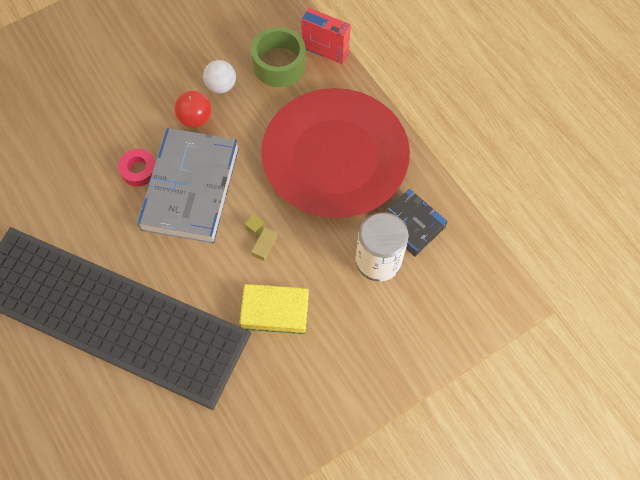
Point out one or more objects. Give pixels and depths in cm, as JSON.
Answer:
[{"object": "block", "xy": [264, 244], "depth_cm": 125.9}, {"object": "plate", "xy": [335, 153], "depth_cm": 134.0}]

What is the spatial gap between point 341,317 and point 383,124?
35.1 centimetres

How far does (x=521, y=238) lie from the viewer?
2.00m

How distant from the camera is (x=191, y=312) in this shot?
1213 millimetres

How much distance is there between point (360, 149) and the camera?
4.407 feet

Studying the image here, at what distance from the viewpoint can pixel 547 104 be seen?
7.064ft

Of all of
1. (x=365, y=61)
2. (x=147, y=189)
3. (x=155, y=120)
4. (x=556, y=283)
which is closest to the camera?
(x=147, y=189)

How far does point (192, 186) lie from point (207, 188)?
0.03 meters

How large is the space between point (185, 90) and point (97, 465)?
2.135 feet

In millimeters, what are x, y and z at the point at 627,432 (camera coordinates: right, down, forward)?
(707, 443, 1804)

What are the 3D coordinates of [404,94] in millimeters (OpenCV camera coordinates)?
(233, -401, 2163)

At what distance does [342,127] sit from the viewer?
136.0cm

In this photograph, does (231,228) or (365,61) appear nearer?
(231,228)

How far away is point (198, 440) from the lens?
45.41 inches

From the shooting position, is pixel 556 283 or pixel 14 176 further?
pixel 556 283

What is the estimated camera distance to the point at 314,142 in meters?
1.35

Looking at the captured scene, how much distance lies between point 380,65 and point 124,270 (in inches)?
46.79

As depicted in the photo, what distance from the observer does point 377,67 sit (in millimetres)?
2198
